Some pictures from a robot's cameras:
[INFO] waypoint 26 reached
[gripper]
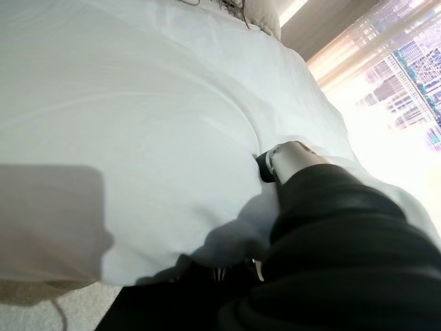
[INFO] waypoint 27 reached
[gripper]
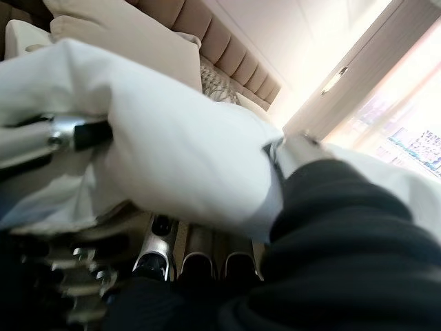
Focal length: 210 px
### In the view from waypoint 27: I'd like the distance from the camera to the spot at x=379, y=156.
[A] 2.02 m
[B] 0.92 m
[A] 2.02 m

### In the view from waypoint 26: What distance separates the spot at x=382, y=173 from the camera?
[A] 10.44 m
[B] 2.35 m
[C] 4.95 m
[B] 2.35 m

